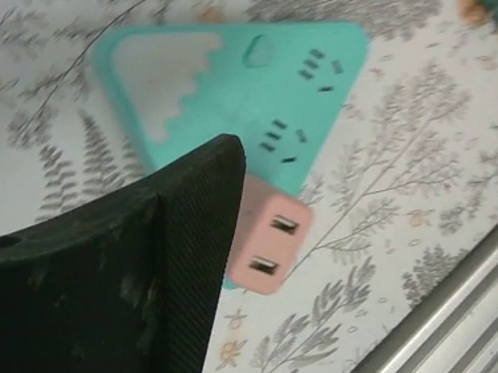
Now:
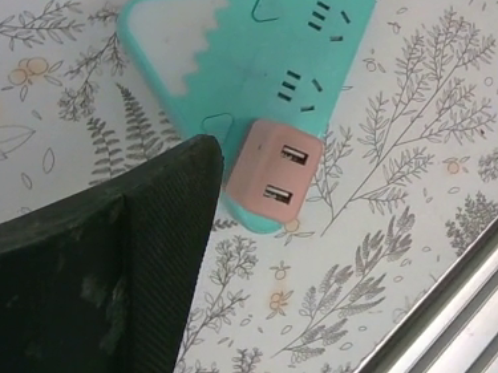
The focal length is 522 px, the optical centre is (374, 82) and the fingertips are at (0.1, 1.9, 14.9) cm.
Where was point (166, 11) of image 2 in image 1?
[156, 48]
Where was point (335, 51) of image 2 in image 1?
[323, 101]
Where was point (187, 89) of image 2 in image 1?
[168, 133]
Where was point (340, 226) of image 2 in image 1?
[302, 274]
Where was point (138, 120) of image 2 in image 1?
[100, 152]
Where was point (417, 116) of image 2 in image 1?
[389, 166]
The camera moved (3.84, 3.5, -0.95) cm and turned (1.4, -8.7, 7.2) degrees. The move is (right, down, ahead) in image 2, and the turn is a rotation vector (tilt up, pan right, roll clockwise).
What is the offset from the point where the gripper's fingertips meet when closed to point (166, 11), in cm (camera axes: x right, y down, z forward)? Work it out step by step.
Same point in image 1: (156, 48)
Lens distortion: small
Without the rotation = (156, 48) rotated by (-1.4, 8.7, -7.2) degrees = (243, 84)
Shift in x = 243 - 166 = 77 px
Pixels from centre = 243 - 374 = -131 px
Depth = (focal length * move right - pixels from centre * move ahead) / shift = (522 * 3.84 - (-131) * (-0.95)) / 77 = (2004.48 - 124.45) / 77 = 1880.03 / 77 = 24.4 cm
Right of the camera = (x - centre x) * depth / focal length = (166 - 374) * 24.4 / 522 = -9.7 cm
Down from the camera = (y - centre y) * depth / focal length = (11 - 82) * 24.4 / 522 = -3.3 cm
Offset = (right, down, depth) - fingertips = (-9.7, -3.3, 24.4) - (0.1, 1.9, 14.9) = (-9.8, -5.2, 9.5) cm
Would closing now pinch that exact spot? no
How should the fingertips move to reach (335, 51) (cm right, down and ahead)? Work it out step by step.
Same point in image 1: (323, 101)
Lens distortion: small
Without the rotation = (323, 101) rotated by (-1.4, 8.7, -7.2) degrees = (406, 115)
Shift in x = 406 - 335 = 71 px
Pixels from centre = 406 - 374 = 32 px
Depth = (focal length * move right - pixels from centre * move ahead) / shift = (522 * 3.84 - 32 * (-0.95)) / 71 = (2004.48 - (-30.4)) / 71 = 2034.88 / 71 = 28.7 cm
Right of the camera = (x - centre x) * depth / focal length = (335 - 374) * 28.7 / 522 = -2.1 cm
Down from the camera = (y - centre y) * depth / focal length = (51 - 82) * 28.7 / 522 = -1.7 cm
Offset = (right, down, depth) - fingertips = (-2.1, -1.7, 28.7) - (0.1, 1.9, 14.9) = (-2.2, -3.6, 13.8) cm
Would closing now pinch that exact spot? no
